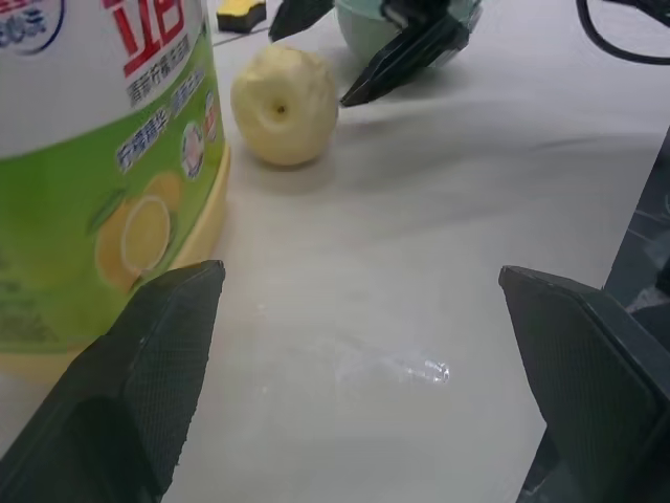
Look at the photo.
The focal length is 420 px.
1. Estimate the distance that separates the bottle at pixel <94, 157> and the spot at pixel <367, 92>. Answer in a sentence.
The spot at pixel <367, 92> lies at a distance from the bottle at pixel <94, 157> of about 19.0 centimeters.
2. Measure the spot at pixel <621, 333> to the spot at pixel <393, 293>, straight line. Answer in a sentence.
The spot at pixel <621, 333> and the spot at pixel <393, 293> are 14.8 centimeters apart.
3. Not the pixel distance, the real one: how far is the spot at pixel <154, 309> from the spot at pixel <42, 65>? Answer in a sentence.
The real-world distance between the spot at pixel <154, 309> and the spot at pixel <42, 65> is approximately 6.2 centimeters.
